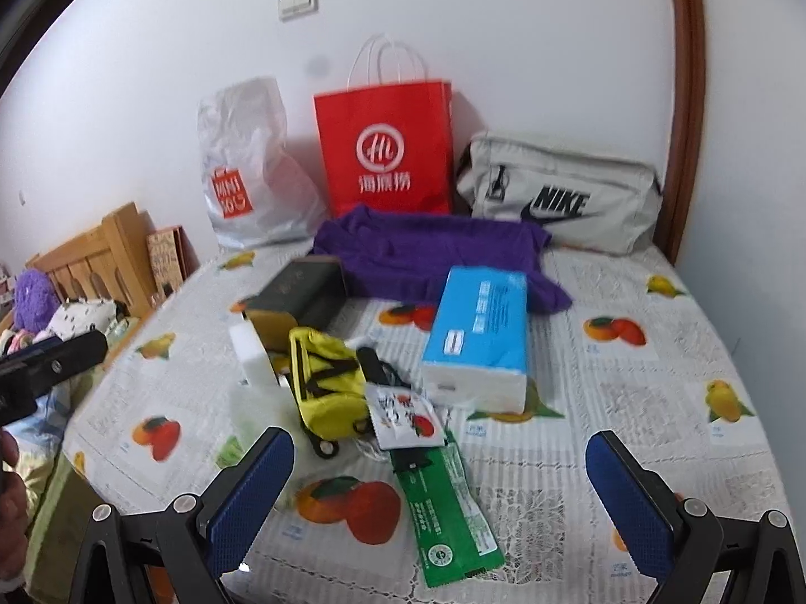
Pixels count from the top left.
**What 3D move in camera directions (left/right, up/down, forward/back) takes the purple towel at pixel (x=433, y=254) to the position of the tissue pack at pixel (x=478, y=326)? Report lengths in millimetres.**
45 to the right, 118 down and 228 back

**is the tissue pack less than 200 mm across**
yes

